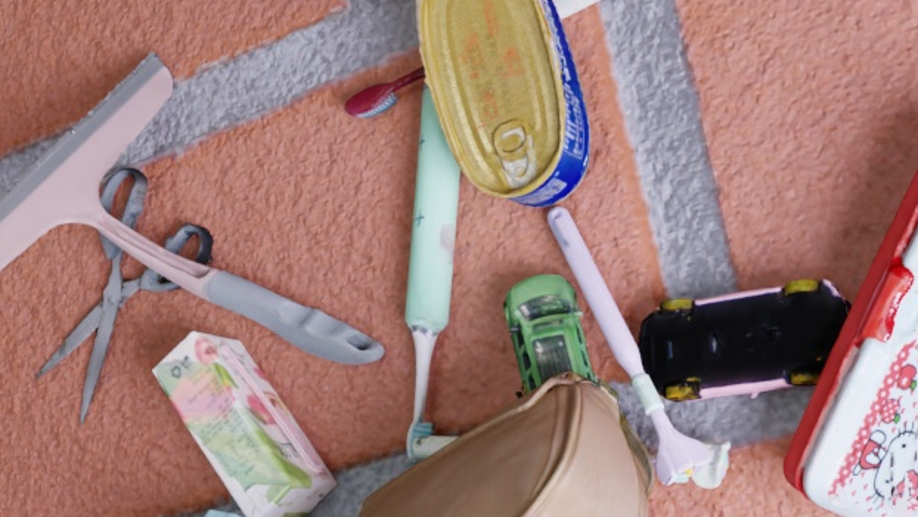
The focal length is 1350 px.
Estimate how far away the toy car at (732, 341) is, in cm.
70.5
